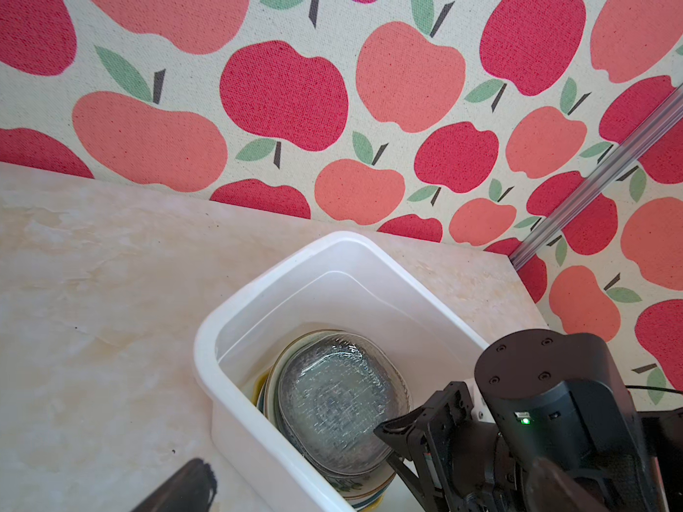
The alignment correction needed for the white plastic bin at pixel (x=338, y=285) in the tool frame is 3.3 centimeters to the left and 9.4 centimeters down.
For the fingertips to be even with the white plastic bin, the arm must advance 30.3 centimeters.
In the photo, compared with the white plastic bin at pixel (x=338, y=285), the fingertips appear lower.
